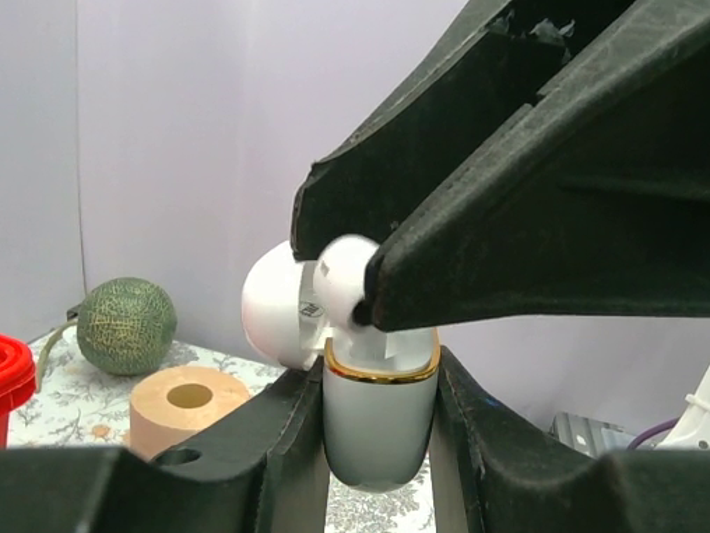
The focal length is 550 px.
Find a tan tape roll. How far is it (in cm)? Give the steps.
Position in the image: (178, 402)
Endpoints: (130, 428), (227, 375)
Size in pixels = sqrt((227 - 130)^2 + (428 - 375)^2) = 111 px
Real size ≈ 10.0 cm
Depth = focal length * real size / size in pixels = 550 * 10.0 / 111 = 49.5 cm
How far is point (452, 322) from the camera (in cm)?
8.7
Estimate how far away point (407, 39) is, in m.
0.64
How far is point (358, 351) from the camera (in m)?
0.10
